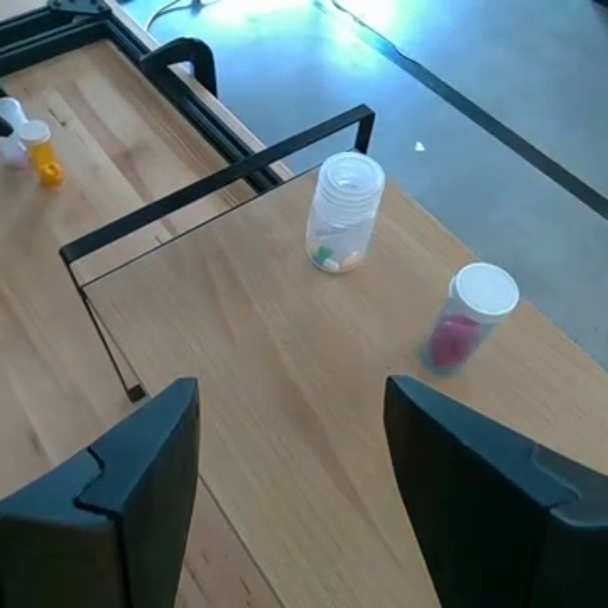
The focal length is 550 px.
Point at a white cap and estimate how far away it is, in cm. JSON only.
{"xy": [483, 287], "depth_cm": 22.9}
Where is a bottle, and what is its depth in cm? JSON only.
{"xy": [348, 193], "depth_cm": 26.1}
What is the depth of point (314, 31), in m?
2.159
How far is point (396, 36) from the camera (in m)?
2.139
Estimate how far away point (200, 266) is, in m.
0.310
